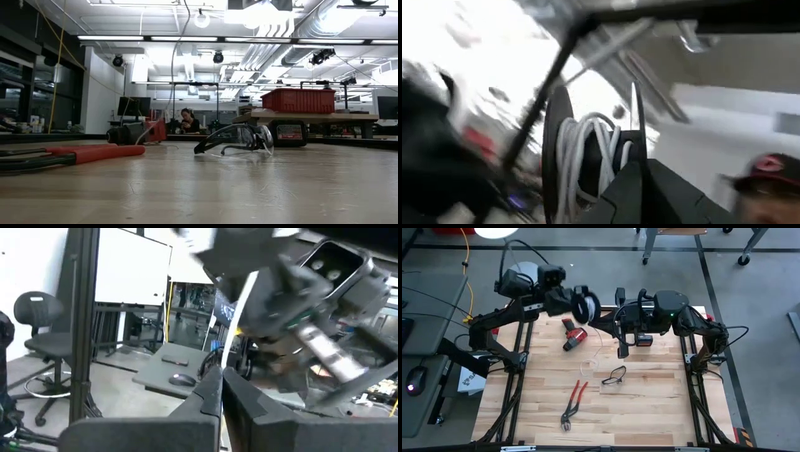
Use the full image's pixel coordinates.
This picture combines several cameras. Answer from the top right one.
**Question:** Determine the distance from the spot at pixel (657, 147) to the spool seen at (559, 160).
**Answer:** about 3.88 metres

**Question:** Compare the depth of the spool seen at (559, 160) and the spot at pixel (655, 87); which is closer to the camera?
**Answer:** the spool seen at (559, 160)

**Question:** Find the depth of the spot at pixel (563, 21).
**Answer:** about 2.92 metres

